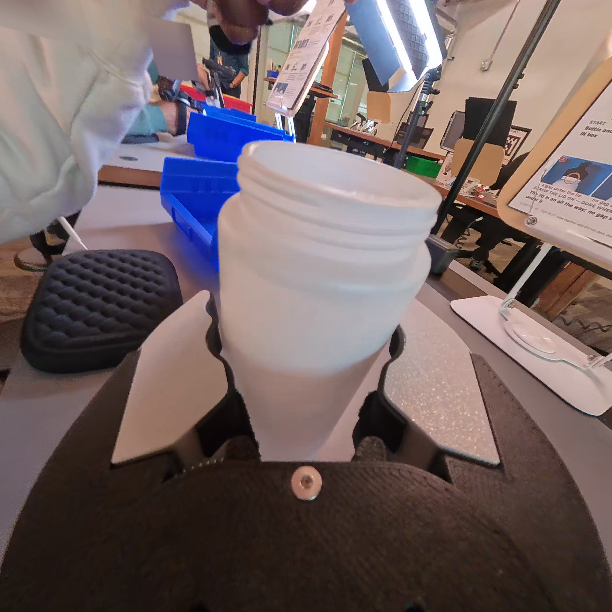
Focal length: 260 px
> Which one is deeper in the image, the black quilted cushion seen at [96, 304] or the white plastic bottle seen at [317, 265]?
black quilted cushion
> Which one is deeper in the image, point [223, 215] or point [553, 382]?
point [553, 382]
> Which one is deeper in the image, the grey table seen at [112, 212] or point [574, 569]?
grey table seen at [112, 212]
